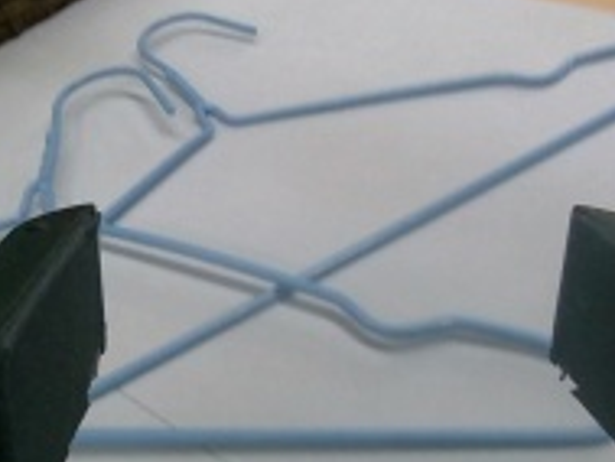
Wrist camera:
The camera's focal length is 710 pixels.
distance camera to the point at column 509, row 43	0.352 metres
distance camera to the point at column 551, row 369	0.222 metres
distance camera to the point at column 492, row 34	0.360 metres
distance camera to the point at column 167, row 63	0.365 metres
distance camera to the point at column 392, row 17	0.380 metres
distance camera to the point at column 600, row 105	0.312 metres
